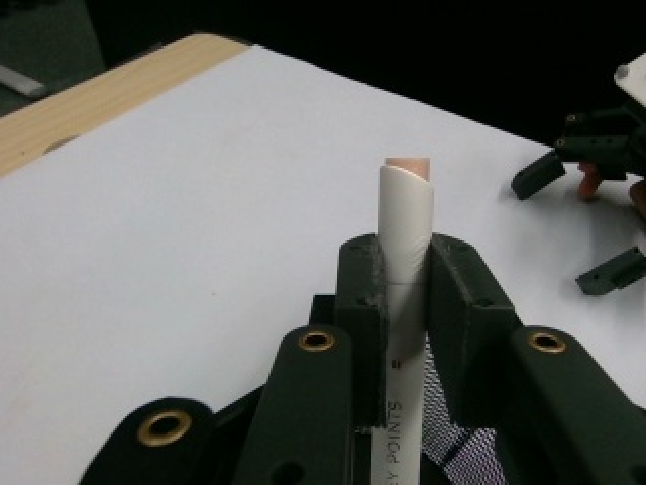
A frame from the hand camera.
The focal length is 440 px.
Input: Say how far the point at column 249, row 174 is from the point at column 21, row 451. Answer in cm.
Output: 21.0 cm
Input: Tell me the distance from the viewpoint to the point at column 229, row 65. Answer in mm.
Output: 453 mm
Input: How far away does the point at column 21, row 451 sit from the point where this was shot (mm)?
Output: 199 mm
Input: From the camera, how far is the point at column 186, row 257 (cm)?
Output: 27.9 cm
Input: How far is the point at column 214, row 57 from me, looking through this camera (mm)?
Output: 500 mm
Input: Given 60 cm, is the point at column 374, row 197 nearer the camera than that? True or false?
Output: True
